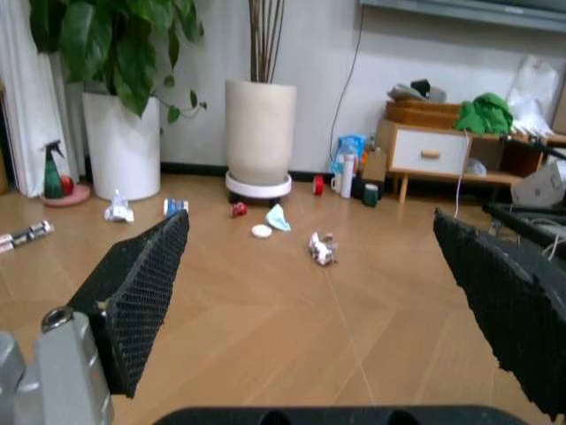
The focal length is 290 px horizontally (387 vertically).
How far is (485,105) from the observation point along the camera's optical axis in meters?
1.790

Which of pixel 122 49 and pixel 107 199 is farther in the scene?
pixel 107 199

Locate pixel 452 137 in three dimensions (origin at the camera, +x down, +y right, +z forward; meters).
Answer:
(-0.351, 1.045, 1.727)

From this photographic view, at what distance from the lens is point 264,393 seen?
65.5 cm

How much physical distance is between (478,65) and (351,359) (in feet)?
6.482

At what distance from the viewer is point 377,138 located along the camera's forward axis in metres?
1.976

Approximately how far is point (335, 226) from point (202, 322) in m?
0.847

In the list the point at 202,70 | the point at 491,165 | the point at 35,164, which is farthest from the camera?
the point at 491,165

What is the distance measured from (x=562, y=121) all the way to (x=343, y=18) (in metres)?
1.632

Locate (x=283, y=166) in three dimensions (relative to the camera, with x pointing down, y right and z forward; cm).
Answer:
(-19.6, 1.4, 157.4)

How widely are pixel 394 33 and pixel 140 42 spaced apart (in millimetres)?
1549

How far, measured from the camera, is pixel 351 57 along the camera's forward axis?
1902 mm

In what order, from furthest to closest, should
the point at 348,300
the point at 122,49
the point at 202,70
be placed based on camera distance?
the point at 202,70 > the point at 122,49 > the point at 348,300

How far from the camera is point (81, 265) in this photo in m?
1.005

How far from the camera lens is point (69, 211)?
53.20 inches

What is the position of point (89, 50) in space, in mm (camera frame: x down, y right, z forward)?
(-515, -800, 1179)

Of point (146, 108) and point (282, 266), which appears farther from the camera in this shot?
point (146, 108)

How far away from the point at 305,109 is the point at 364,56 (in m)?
0.471

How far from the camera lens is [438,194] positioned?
2.102m

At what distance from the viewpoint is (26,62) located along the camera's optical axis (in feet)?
4.309

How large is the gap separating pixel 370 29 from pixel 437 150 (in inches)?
28.72

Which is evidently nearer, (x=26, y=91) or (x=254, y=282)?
(x=254, y=282)

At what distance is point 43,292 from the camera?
0.871 m
